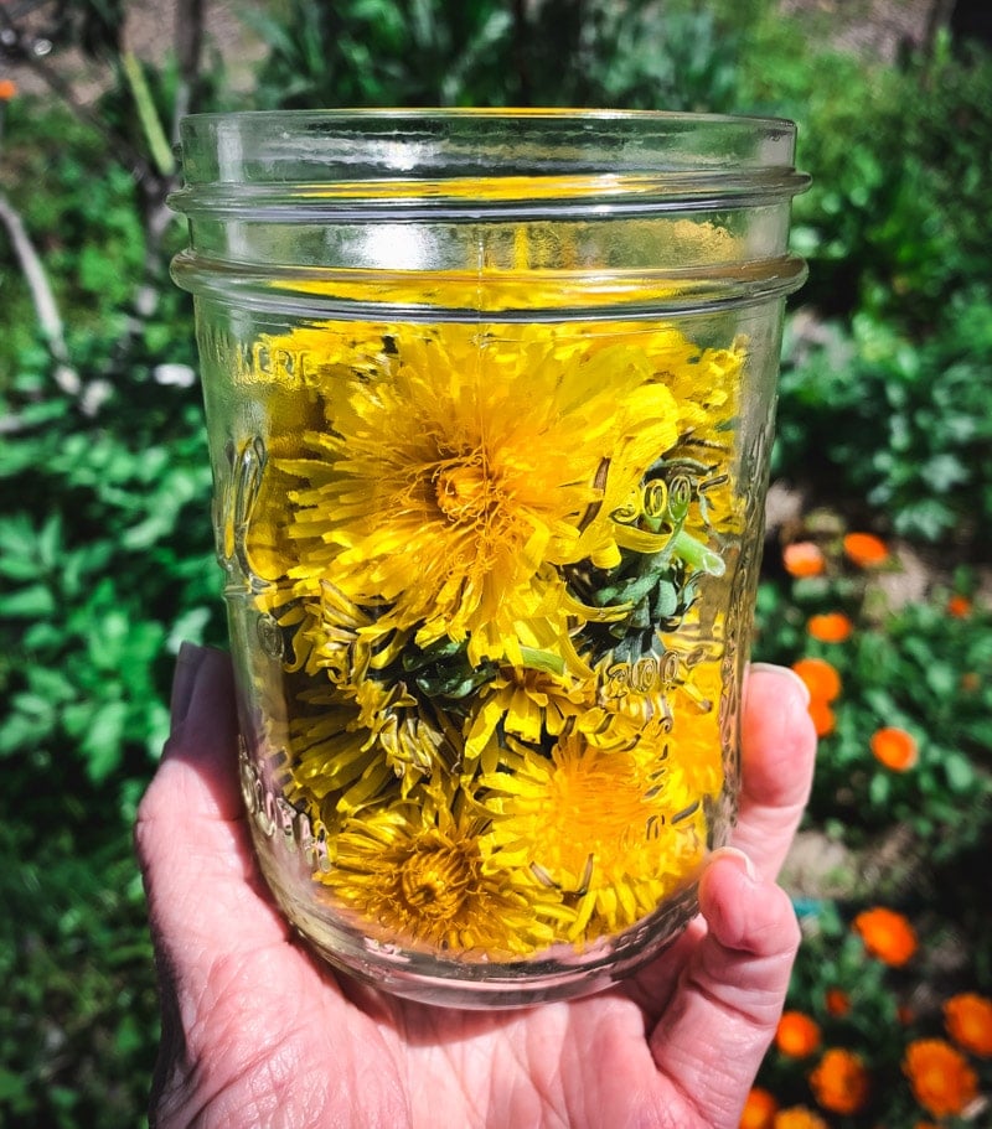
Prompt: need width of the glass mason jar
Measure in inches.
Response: Just about 3 inches.

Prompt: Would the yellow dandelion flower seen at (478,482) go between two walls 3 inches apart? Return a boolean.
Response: True

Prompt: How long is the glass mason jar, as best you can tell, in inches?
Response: around 5 inches

